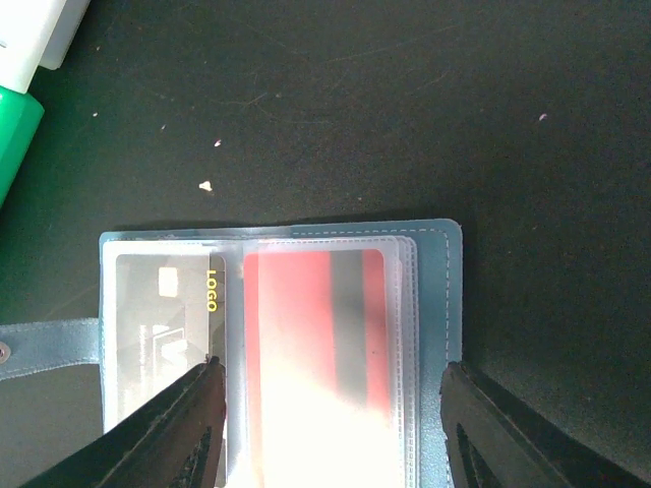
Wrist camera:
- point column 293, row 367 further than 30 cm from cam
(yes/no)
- No
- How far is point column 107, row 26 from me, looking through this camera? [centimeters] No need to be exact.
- 19 cm
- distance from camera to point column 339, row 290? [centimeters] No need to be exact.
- 12 cm
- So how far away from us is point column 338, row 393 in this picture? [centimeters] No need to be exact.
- 13 cm
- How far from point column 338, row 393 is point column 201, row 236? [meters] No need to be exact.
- 0.08 m
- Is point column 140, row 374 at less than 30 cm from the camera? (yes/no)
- Yes
